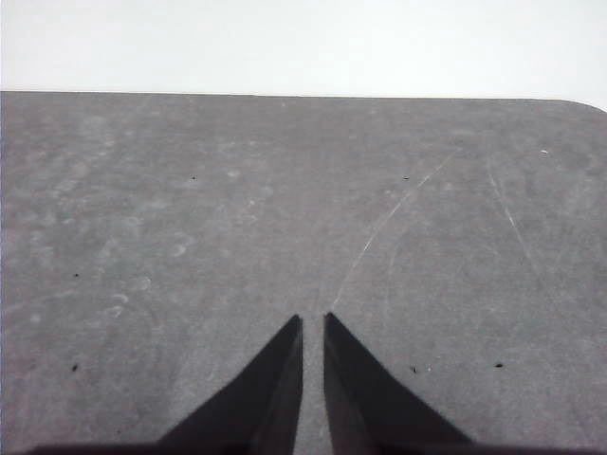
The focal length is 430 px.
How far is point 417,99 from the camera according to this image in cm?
70.5

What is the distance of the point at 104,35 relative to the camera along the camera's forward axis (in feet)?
2.057

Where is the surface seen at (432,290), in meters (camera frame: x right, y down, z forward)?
(0.090, 0.048, 0.315)

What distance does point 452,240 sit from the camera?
371mm

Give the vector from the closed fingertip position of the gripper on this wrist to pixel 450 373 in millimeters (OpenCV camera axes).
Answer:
(82, 58, 131)

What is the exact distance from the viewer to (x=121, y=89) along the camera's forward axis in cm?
67.0

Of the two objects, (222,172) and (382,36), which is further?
(382,36)

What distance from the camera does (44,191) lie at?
16.07 inches

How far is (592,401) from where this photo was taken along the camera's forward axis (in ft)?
0.797

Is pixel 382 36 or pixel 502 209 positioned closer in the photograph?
pixel 502 209

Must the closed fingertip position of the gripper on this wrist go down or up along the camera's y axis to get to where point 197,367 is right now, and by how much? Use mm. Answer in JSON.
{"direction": "down", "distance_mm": 53}

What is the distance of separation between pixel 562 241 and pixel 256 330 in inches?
11.03

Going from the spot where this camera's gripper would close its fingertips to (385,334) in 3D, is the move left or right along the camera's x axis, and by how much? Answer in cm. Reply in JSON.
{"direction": "right", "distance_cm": 4.7}

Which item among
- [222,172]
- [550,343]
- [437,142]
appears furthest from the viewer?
[437,142]

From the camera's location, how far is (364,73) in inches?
26.40

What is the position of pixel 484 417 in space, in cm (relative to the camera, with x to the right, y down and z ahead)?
(9.3, 10.3, 23.2)

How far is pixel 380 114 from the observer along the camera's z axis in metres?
0.640

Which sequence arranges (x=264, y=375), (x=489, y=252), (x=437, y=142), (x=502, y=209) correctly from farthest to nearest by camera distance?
(x=437, y=142) > (x=502, y=209) > (x=489, y=252) > (x=264, y=375)

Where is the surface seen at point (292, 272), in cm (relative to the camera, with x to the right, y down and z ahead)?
(-1.4, 3.5, 32.5)

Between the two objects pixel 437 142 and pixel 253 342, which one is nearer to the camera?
pixel 253 342

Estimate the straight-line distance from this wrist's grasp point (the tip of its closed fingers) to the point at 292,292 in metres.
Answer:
0.185

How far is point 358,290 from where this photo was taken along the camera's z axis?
0.312 m

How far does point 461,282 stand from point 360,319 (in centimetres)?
9.1

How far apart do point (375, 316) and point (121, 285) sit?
18.0 cm

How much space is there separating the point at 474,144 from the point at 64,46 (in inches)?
23.67

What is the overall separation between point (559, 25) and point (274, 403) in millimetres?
751

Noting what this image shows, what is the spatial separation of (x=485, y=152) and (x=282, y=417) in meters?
0.516
